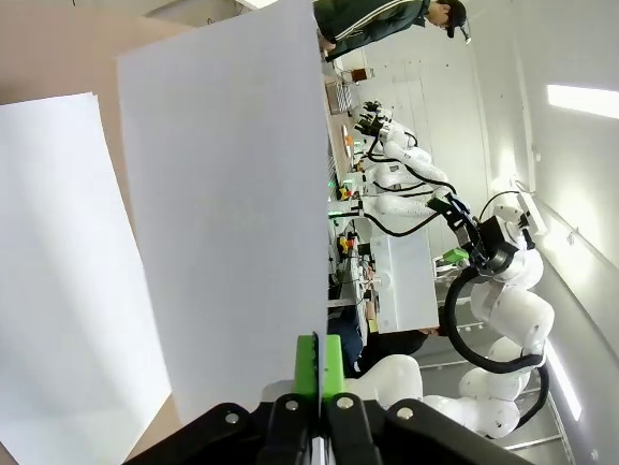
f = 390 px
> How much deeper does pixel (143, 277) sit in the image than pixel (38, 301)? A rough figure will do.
0.13 meters
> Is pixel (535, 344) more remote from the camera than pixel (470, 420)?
No
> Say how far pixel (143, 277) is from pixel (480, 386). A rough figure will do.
0.90 meters
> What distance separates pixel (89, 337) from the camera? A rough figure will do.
0.27 meters
